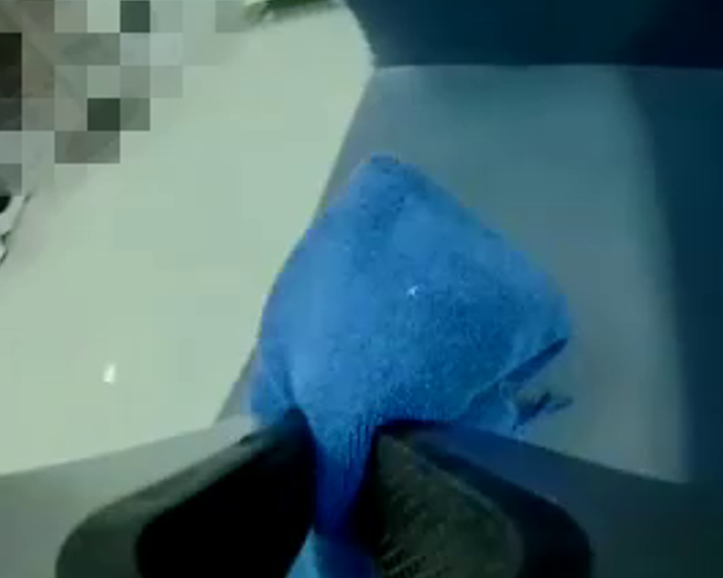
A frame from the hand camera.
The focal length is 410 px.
Of the cloth @ (407, 301) and the spot at pixel (473, 113), nearest the camera position is the cloth @ (407, 301).
Of the spot at pixel (533, 28) and the spot at pixel (148, 170), nearest the camera position is the spot at pixel (533, 28).
Of the spot at pixel (110, 224) and the spot at pixel (661, 124), nearest the camera position is the spot at pixel (661, 124).
Of the spot at pixel (451, 298) and the spot at pixel (9, 265), nearest the camera position is the spot at pixel (451, 298).
The spot at pixel (661, 124) and the cloth @ (407, 301) are 25 centimetres apart.
